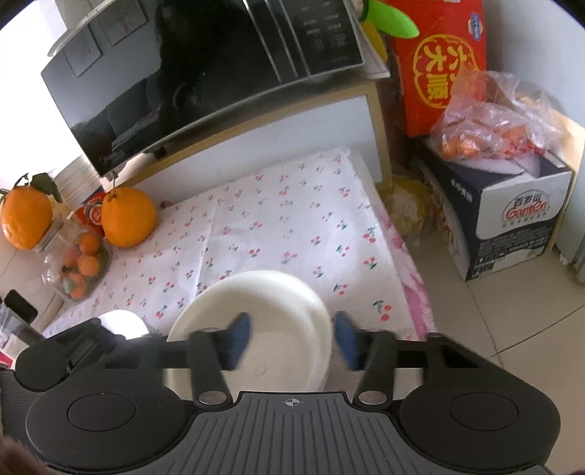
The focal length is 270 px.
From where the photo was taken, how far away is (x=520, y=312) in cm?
40.6

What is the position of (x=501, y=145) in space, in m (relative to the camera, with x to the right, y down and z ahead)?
(0.350, -0.180, 0.334)

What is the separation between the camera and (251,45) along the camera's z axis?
0.884ft

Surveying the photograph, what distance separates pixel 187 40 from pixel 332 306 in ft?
1.189

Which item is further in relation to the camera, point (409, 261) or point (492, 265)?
point (492, 265)

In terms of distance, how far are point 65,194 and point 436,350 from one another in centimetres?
53.6

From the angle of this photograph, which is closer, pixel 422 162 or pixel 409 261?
pixel 409 261

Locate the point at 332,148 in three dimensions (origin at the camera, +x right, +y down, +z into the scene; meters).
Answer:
(0.064, -0.169, 0.420)

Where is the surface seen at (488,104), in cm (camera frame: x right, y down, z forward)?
(30.1, -22.8, 29.3)

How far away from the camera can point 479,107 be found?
1.004ft

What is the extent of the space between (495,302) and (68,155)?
0.893m

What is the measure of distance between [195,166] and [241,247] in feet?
0.701

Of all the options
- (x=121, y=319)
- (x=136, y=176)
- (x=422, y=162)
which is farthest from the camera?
(x=422, y=162)

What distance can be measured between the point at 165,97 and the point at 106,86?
0.105 m

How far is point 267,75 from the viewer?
0.984ft

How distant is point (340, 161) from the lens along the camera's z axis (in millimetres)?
355

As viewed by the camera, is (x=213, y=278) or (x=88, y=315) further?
(x=88, y=315)

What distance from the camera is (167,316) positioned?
10.71 inches

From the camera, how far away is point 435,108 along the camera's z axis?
45.7 centimetres

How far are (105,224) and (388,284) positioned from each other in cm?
41.1

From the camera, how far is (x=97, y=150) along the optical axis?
339mm

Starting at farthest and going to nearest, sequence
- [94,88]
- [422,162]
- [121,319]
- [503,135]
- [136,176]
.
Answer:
[422,162] → [136,176] → [503,135] → [94,88] → [121,319]

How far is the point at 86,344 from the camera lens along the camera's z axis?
0.453 feet
